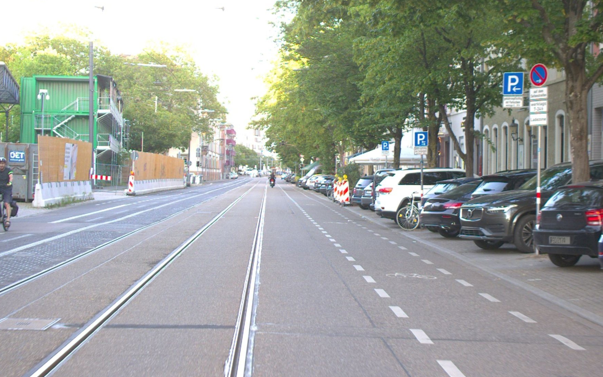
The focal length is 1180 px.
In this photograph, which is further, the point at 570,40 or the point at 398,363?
the point at 570,40

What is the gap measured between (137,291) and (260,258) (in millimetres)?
5724

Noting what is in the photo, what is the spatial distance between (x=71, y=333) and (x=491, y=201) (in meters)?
13.4

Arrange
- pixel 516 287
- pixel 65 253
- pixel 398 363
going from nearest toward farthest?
pixel 398 363 → pixel 516 287 → pixel 65 253

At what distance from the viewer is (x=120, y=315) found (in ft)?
41.3

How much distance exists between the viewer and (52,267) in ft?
59.5

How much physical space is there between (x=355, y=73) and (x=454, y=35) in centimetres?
2137

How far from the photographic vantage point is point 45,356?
9625mm

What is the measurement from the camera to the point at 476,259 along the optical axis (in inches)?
864

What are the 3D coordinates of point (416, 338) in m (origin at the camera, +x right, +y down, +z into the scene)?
(1.11, 1.43, 11.31)

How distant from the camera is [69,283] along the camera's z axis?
15.8m

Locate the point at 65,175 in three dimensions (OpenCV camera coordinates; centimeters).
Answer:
(-1058, -56, 5272)

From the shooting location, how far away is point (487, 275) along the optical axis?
62.6ft

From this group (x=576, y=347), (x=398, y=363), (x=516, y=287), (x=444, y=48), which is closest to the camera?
(x=398, y=363)

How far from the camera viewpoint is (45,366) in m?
9.22

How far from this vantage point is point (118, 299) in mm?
13982

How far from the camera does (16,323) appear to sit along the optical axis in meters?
11.6

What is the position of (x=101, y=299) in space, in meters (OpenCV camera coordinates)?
(-2.36, 1.30, 13.90)

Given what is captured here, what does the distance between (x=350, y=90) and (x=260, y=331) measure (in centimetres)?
4430

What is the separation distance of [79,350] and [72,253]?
11.4 metres

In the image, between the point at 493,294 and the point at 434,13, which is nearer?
the point at 493,294

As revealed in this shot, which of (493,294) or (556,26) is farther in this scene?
(556,26)

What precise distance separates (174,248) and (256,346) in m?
12.6
